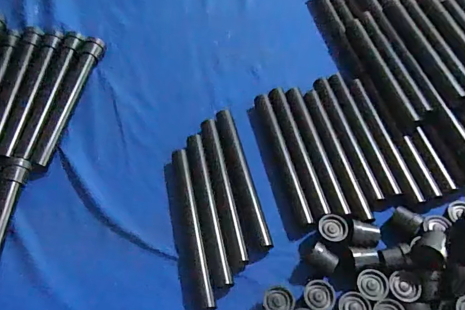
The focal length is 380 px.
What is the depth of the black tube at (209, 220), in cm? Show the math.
Endpoints: (190, 136), (224, 287)
Physical size ≈ 20.4 cm
Size in pixels = √((224 - 190)² + (287 - 136)²) = 155 px
Depth = focal length × physical size / size in pixels = 380 × 20.4 / 155 = 50.0 cm
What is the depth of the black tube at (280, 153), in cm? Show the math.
Endpoints: (258, 95), (306, 226)
Physical size ≈ 19.7 cm
Size in pixels = √((306 - 258)² + (226 - 95)²) = 140 px
Depth = focal length × physical size / size in pixels = 380 × 19.7 / 140 = 53.5 cm
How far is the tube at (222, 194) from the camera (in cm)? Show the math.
Endpoints: (206, 120), (240, 267)
Physical size ≈ 20.5 cm
Size in pixels = √((240 - 206)² + (267 - 120)²) = 151 px
Depth = focal length × physical size / size in pixels = 380 × 20.5 / 151 = 51.6 cm
